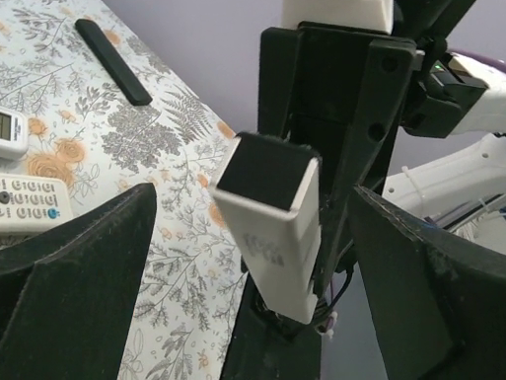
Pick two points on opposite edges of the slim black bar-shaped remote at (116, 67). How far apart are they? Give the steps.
Actual span ≈ 15.7 cm
Endpoints: (80, 19), (144, 105)
Span in the image = √((144 - 80)² + (105 - 19)²) = 107 px
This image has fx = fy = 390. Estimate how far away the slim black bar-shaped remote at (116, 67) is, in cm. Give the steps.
Depth = focal length · actual span / span in the image = 390 · 15.7 / 107 = 57.2 cm
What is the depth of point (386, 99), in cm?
18.5
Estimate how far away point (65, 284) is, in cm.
7.9
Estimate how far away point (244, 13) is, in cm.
67.7
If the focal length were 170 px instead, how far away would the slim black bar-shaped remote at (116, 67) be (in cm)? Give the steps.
Depth = focal length · actual span / span in the image = 170 · 15.7 / 107 = 24.9 cm
